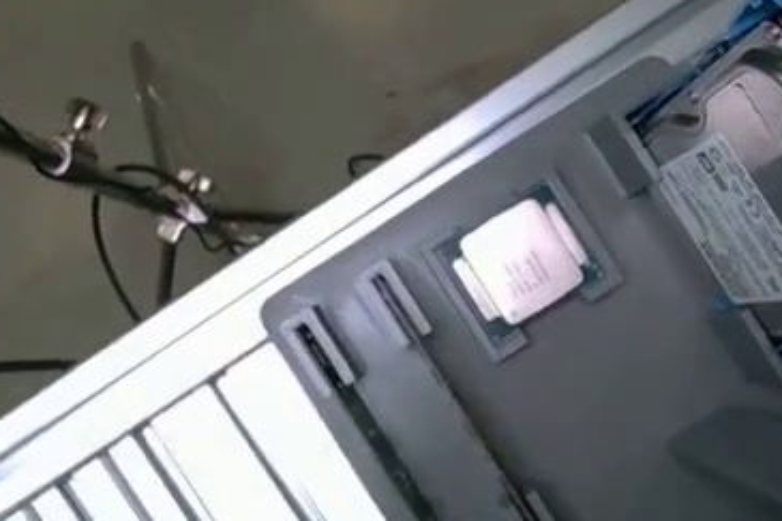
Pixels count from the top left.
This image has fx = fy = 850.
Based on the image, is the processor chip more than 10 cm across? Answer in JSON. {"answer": false}
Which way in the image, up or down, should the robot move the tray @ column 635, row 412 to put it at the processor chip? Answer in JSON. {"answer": "up"}
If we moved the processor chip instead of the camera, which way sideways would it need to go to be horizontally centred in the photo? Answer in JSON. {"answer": "left"}
